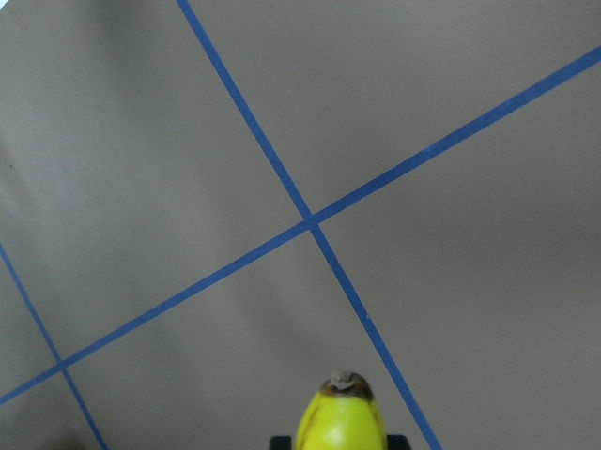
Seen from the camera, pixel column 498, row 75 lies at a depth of 33.8cm.
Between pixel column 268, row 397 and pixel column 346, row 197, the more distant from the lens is pixel column 268, row 397.
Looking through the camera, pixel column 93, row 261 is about 51.5cm away.
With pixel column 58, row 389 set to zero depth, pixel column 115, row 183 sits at -8.5cm.
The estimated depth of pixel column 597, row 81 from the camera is 31.5cm.
